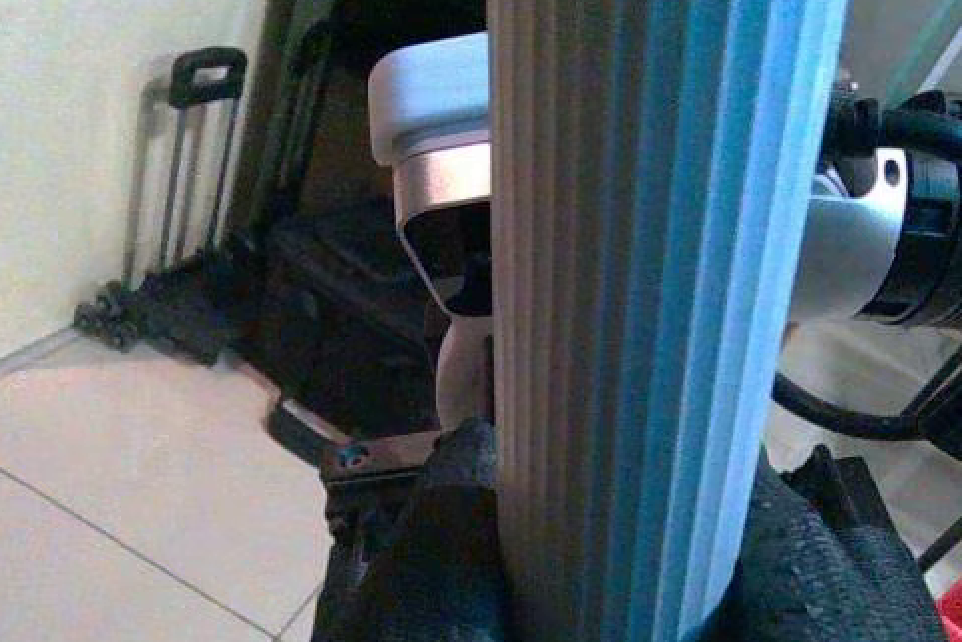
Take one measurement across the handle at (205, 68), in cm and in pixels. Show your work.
Physical size ≈ 6.8 cm
Endpoints: (202, 48), (212, 101)
Size in pixels = √((212 − 202)² + (101 − 48)²) = 54 px
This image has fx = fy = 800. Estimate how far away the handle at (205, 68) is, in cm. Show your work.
Distance from the camera = focal length × physical size / size in pixels = 800 × 6.8 / 54 = 100.7 cm
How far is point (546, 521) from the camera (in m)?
0.062
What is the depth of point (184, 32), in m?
1.044
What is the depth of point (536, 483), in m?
0.062
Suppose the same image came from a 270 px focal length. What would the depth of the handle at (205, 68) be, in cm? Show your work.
Distance from the camera = focal length × physical size / size in pixels = 270 × 6.8 / 54 = 34.0 cm
